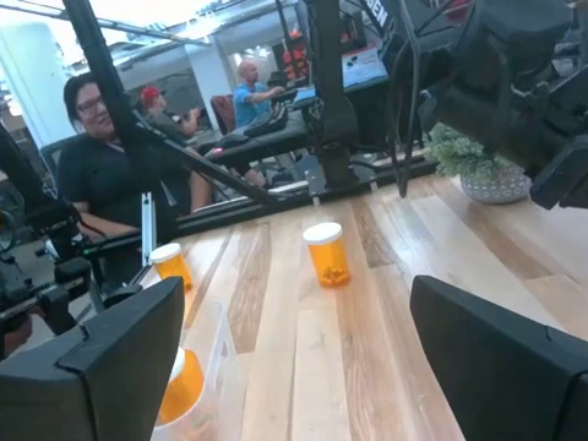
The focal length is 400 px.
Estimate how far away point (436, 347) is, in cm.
9.3
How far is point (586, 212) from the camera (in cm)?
44.7
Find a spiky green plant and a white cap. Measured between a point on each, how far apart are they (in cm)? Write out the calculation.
Spiky green plant: pixel (464, 159), depth ≈ 47.6 cm
White cap: pixel (324, 233), depth ≈ 45.1 cm
Difference across the image ≈ 19.5 cm
Depth difference = 47.6 − 45.1 = 2.5 cm
Total distance = √(difference across the image² + depth difference²) = √(19.5² + 2.5²) = 19.7 cm
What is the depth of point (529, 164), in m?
0.35
